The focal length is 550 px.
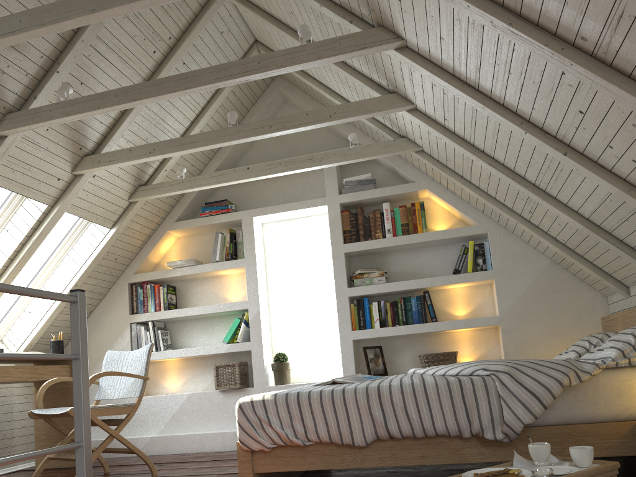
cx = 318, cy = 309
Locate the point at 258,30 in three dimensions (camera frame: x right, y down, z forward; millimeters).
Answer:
(-399, -1861, 3637)

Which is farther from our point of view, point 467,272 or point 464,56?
point 467,272

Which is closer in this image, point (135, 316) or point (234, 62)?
point (234, 62)

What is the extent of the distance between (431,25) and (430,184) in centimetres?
196

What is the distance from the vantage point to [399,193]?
13.2 ft

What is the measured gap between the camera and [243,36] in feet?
12.3

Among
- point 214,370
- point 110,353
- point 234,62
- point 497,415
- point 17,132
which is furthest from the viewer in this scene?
point 214,370

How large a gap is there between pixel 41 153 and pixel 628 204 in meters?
3.02

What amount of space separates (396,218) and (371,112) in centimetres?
122

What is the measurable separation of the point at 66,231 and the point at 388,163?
2.46m

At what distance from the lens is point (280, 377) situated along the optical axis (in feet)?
13.6

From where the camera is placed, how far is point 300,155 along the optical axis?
14.6ft

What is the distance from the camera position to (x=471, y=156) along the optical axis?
288 cm

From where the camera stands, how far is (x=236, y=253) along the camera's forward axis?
14.3 ft

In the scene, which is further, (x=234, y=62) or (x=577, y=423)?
(x=234, y=62)

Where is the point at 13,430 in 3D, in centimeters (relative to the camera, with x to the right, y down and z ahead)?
(-226, 90, 405)

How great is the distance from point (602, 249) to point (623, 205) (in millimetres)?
668

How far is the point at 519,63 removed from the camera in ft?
6.16

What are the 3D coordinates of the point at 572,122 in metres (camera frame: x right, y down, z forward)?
(0.92, -0.68, 1.98)

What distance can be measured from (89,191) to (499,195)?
2.61 m

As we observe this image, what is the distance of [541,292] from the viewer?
12.2 feet

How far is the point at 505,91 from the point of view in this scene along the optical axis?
2116 mm

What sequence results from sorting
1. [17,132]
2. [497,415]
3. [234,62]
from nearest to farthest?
1. [497,415]
2. [234,62]
3. [17,132]
